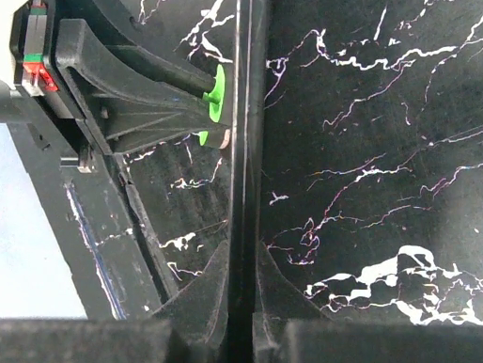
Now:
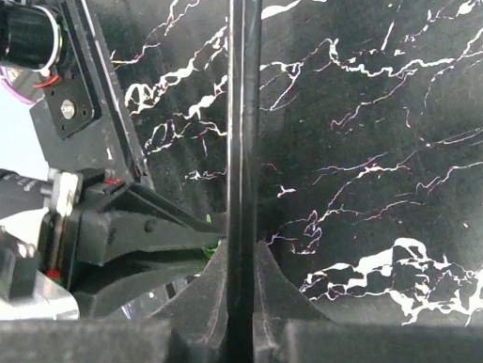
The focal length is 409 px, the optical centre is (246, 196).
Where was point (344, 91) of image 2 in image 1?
[335, 88]
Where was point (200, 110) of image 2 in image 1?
hidden
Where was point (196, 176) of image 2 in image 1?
[183, 184]
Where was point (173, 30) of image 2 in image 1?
[146, 27]
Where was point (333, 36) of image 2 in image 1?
[319, 26]
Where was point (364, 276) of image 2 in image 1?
[367, 286]
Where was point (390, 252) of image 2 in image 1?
[394, 261]
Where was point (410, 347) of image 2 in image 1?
on the gripper
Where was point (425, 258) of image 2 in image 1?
[433, 266]
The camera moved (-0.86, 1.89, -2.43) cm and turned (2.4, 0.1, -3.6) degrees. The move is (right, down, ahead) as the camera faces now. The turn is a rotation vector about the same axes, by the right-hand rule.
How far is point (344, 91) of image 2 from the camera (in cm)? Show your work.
In image 1: (335, 88)
Lens distortion: small
Without the rotation = (335, 88) rotated by (-2.4, -0.1, 3.6) degrees = (339, 112)
Shift in y = 112 - 91 = 21 px
Pixels from centre = 112 - 196 = -84 px
Depth = (focal length · move down - pixels from centre · move ahead) / shift = (409 · 1.89 - (-84) · (-2.43)) / 21 = (773.01 - 204.12) / 21 = 568.89 / 21 = 27.1 cm
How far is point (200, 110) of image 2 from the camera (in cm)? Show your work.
In image 1: hidden, so can't triangulate
Estimated depth ≈ 34.6 cm
